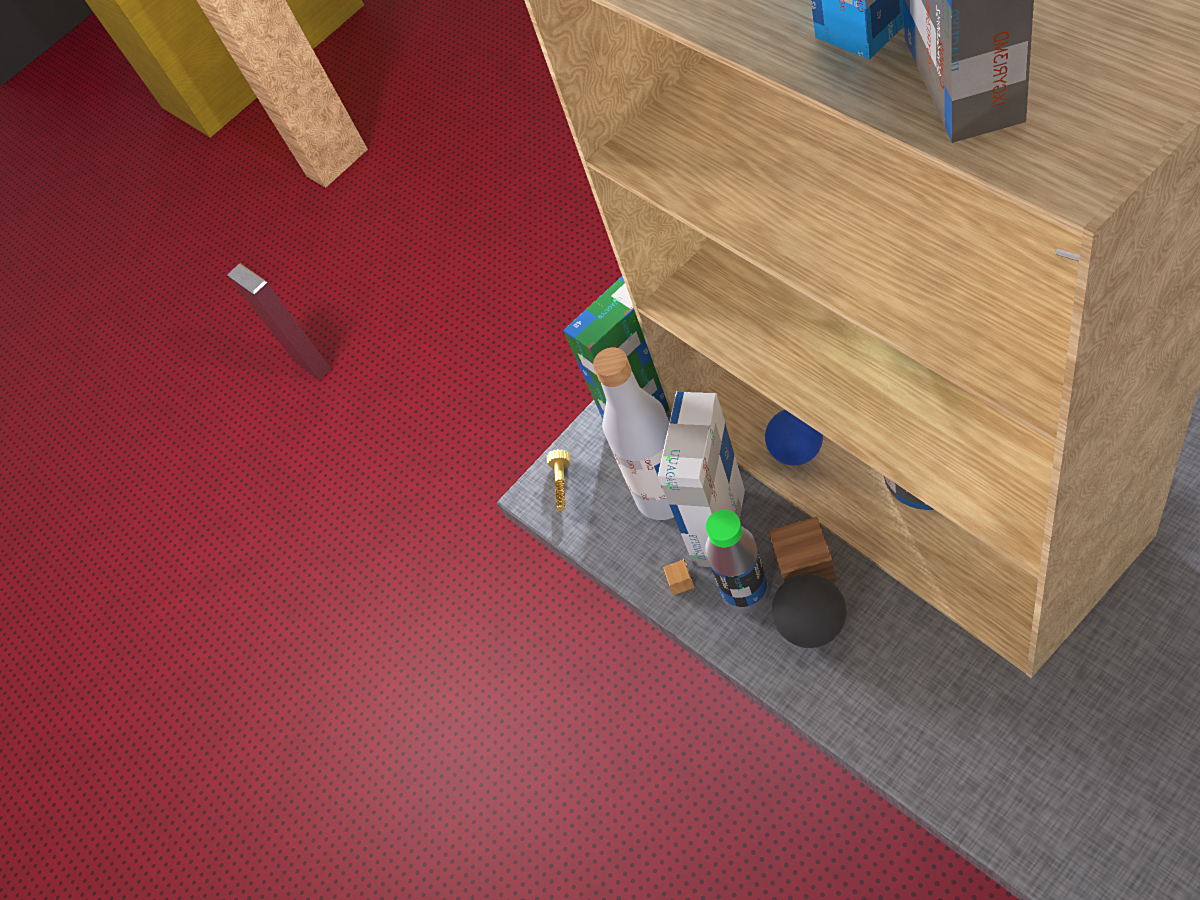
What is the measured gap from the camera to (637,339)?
115.4cm

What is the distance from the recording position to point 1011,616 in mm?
1048

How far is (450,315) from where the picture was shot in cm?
257.3

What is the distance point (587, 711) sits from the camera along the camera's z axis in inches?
79.05

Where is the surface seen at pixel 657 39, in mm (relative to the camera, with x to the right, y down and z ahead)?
(45, -321, 927)

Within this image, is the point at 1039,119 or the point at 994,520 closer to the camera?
the point at 1039,119

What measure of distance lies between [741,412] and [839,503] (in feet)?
0.493

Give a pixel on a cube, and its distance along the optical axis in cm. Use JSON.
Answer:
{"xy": [678, 577], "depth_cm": 113.1}

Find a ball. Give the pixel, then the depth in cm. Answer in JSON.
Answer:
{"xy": [809, 610], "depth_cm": 103.6}

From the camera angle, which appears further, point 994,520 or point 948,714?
point 948,714

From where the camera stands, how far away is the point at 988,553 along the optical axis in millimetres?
1085

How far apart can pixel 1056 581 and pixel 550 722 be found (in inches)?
49.45

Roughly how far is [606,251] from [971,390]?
6.120 feet

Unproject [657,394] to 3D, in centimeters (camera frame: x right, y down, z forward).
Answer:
(6.0, -5.8, 123.1)

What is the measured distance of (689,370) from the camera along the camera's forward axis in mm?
1217

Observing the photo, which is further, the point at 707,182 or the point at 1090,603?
the point at 1090,603

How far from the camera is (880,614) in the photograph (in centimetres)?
108.5

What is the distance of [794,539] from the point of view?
109.4 cm

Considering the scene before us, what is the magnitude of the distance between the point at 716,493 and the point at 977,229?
355 mm
